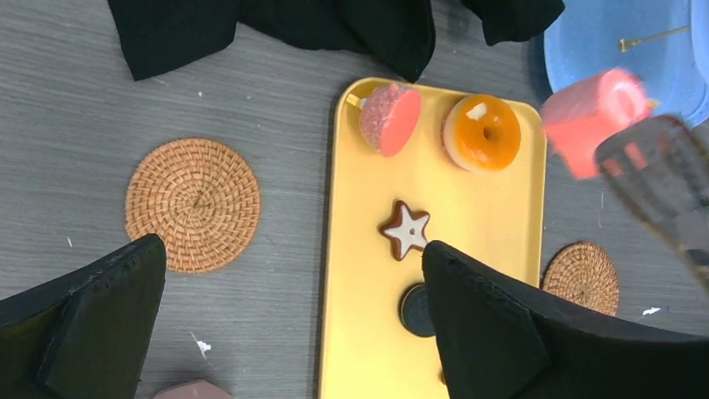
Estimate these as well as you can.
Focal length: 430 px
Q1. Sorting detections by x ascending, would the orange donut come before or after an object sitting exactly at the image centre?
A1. after

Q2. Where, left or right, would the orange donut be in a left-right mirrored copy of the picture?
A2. left

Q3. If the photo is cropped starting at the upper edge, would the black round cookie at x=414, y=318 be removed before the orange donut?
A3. no

